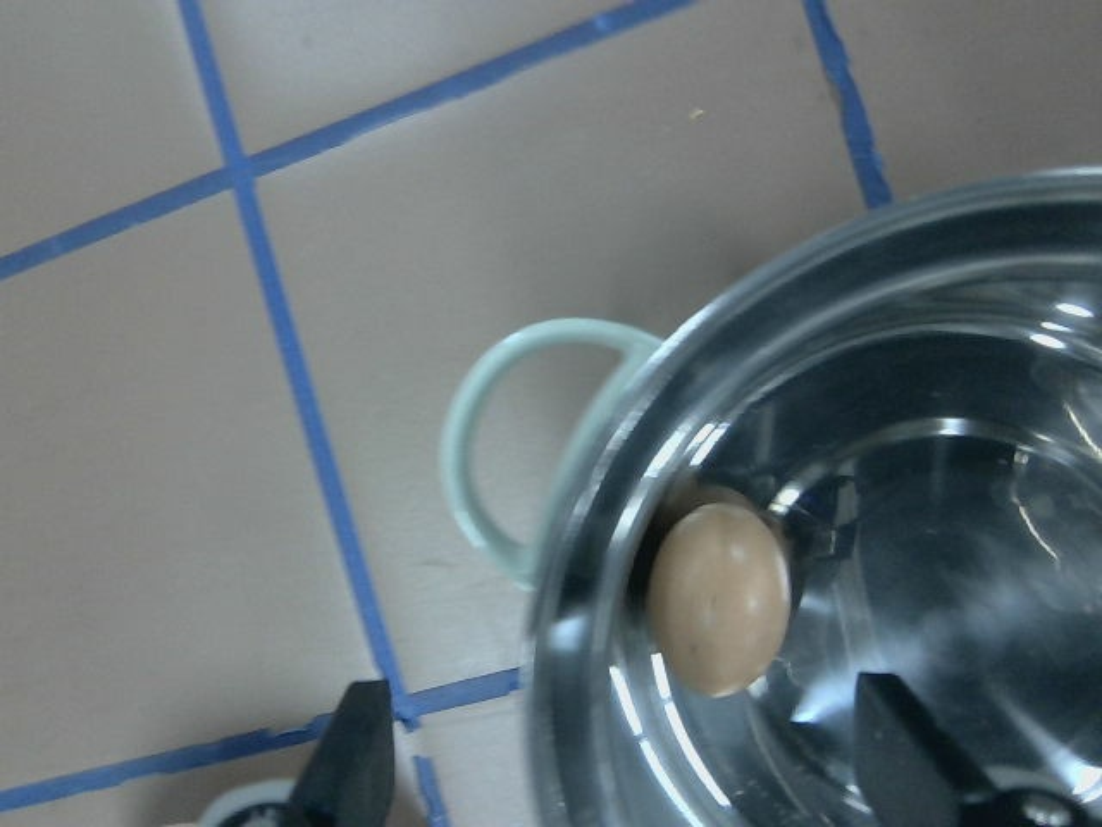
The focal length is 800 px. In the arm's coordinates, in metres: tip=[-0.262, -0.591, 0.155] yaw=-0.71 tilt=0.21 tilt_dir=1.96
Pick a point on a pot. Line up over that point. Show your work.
Pot: pixel (892, 386)
Going straight down, the gripper lands at: (648, 605)
Error right in the picture ≈ 0.074 m
Error up in the picture ≈ 0.065 m
Picture right, in the arm's axes = (cos(yaw), sin(yaw)) = (cos(-0.71), sin(-0.71)) = (0.758, -0.652)
Picture up, in the arm's axes = (-sin(yaw), cos(yaw)) = (0.652, 0.758)
Move = error right * picture right + error up * picture up = 0.074 * (0.758, -0.652) + 0.065 * (0.652, 0.758) = (0.098, 0.001) m
Target = tip + move = (-0.262, -0.591) + (0.098, 0.001) = (-0.164, -0.590) m
Length of the move = sqrt(0.098^2 + 0.001^2) = 0.098 m
Lined up before the move (within 0.02 m)? 0.098 >= 0.02, so no
